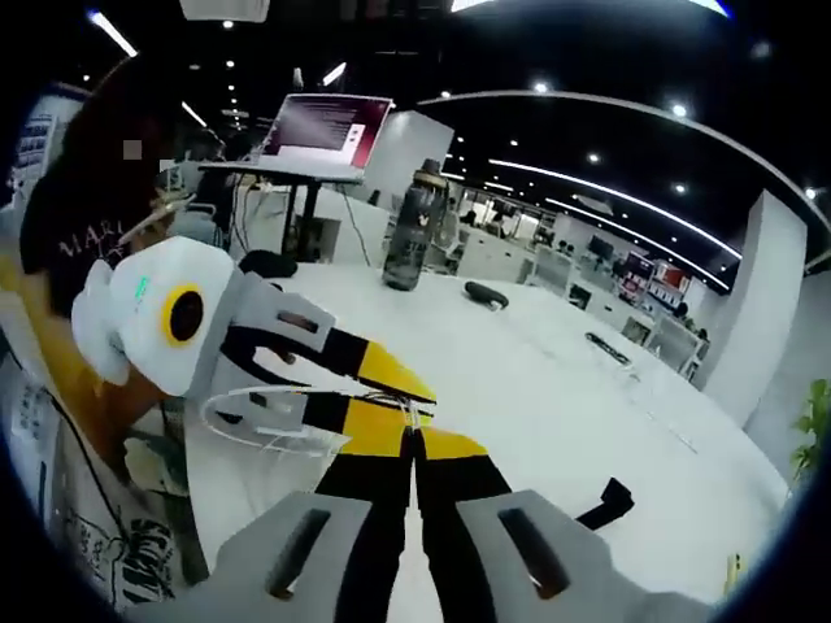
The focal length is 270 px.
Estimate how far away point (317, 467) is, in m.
0.149
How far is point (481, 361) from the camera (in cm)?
35.5
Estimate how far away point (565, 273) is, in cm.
214.2
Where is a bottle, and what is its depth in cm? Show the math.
Location: (425, 200)
Endpoints: (397, 219), (433, 230)
Size in pixels = sqrt((433 - 397)^2 + (230 - 219)^2) = 38 px
True size: about 6.7 cm
Distance from the camera = focal length * true size / size in pixels = 270 * 6.7 / 38 = 47.6 cm
